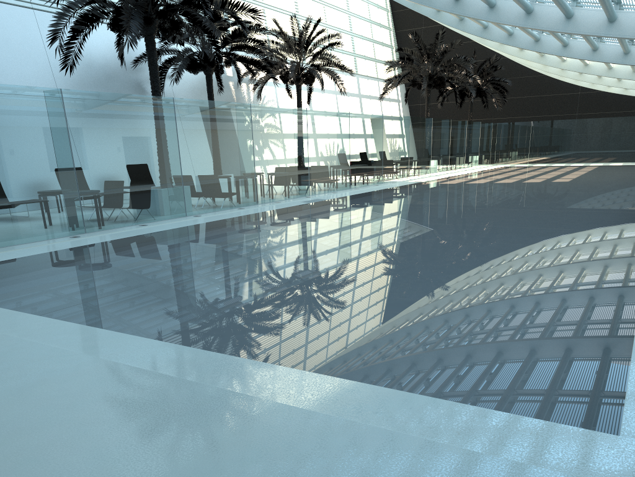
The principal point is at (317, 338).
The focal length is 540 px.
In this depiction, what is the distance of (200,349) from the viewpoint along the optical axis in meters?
4.40

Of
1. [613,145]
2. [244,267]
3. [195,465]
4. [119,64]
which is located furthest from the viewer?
[613,145]

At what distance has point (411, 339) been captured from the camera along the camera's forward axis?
14.7 ft

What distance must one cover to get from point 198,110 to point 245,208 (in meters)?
2.65

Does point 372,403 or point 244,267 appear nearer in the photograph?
point 372,403

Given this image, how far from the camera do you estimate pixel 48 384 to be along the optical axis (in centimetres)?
371

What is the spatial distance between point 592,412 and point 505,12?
13905 millimetres

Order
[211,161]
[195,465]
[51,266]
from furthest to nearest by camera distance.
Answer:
[211,161], [51,266], [195,465]

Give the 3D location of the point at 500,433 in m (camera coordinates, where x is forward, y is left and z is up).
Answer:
(2.95, -1.00, -0.51)

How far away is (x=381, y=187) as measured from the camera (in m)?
20.5

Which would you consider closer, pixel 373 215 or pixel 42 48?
pixel 373 215

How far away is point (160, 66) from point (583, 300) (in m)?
18.8

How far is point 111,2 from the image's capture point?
13.0 m

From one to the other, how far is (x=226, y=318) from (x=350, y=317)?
119 cm

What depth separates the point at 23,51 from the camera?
15959 mm

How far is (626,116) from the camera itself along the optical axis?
109 feet

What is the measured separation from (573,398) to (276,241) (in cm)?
679

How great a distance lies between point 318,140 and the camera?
17612 millimetres

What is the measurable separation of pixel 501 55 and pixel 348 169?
2336cm

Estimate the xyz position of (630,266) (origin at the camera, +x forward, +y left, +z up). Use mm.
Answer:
(6756, -3910, 912)

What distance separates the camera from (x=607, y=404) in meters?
3.26

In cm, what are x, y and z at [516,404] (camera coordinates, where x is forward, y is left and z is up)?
(330, -121, -40)

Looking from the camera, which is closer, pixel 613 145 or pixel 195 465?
pixel 195 465
